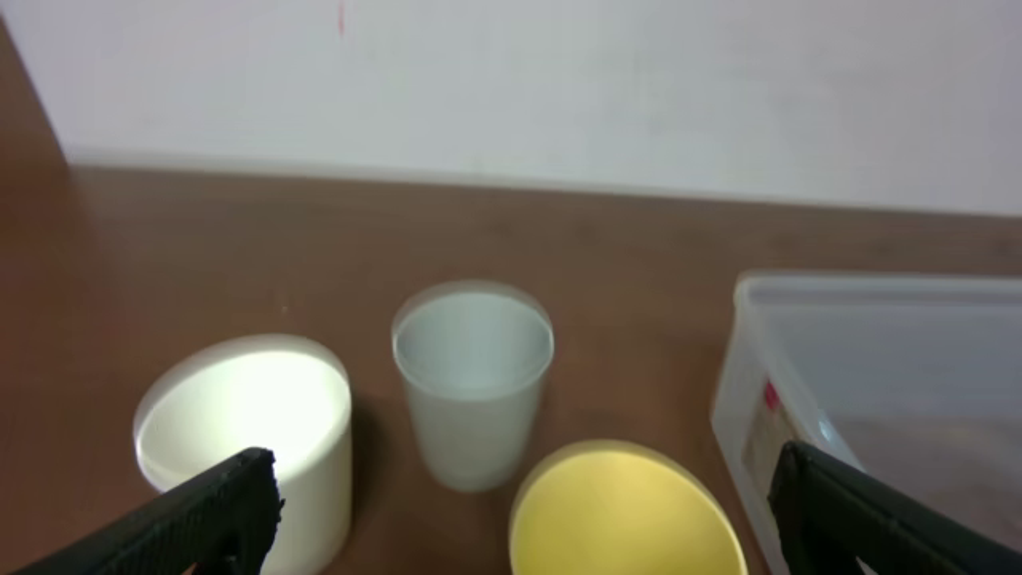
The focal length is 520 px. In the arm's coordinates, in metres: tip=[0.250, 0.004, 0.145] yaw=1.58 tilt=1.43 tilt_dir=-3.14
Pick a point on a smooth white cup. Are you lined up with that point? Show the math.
Smooth white cup: at (257, 393)
Going straight down, the gripper lands: below the image
Error right in the image ≈ -0.108 m
Error up in the image ≈ 0.105 m
Image right, in the arm's axes = (cos(yaw), sin(yaw)) = (cos(1.58), sin(1.58)) = (-0.009, 1.000)
Image up, in the arm's axes = (-sin(yaw), cos(yaw)) = (-1.000, -0.009)
Move = error right * image right + error up * image up = -0.108 * (-0.009, 1.000) + 0.105 * (-1.000, -0.009) = (-0.104, -0.109) m
Target = tip + move = (0.250, 0.004) + (-0.104, -0.109) = (0.146, -0.105) m
Distance to move = sqrt((-0.104)^2 + (-0.109)^2) = 0.151 m
Lined up (within 0.02 m)? 0.151 >= 0.02, so no
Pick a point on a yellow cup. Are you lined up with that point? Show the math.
Yellow cup: at (615, 516)
Going straight down, the gripper lands: below the image
Error right in the image ≈ 0.049 m
Error up in the image ≈ 0.059 m
Image right, in the arm's axes = (cos(yaw), sin(yaw)) = (cos(1.58), sin(1.58)) = (-0.009, 1.000)
Image up, in the arm's axes = (-sin(yaw), cos(yaw)) = (-1.000, -0.009)
Move = error right * image right + error up * image up = 0.049 * (-0.009, 1.000) + 0.059 * (-1.000, -0.009) = (-0.059, 0.048) m
Target = tip + move = (0.250, 0.004) + (-0.059, 0.048) = (0.191, 0.052) m
Distance to move = sqrt((-0.059)^2 + 0.048^2) = 0.076 m
Lined up (within 0.02 m)? 0.076 >= 0.02, so no
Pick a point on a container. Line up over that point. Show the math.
Container: at (871, 372)
Going straight down, the gripper lands: below the image
Error right in the image ≈ 0.218 m
Error up in the image ≈ 0.162 m
Image right, in the arm's axes = (cos(yaw), sin(yaw)) = (cos(1.58), sin(1.58)) = (-0.009, 1.000)
Image up, in the arm's axes = (-sin(yaw), cos(yaw)) = (-1.000, -0.009)
Move = error right * image right + error up * image up = 0.218 * (-0.009, 1.000) + 0.162 * (-1.000, -0.009) = (-0.164, 0.217) m
Target = tip + move = (0.250, 0.004) + (-0.164, 0.217) = (0.086, 0.221) m
Distance to move = sqrt((-0.164)^2 + 0.217^2) = 0.272 m
Lined up before the move (within 0.02 m)? 0.272 >= 0.02, so no
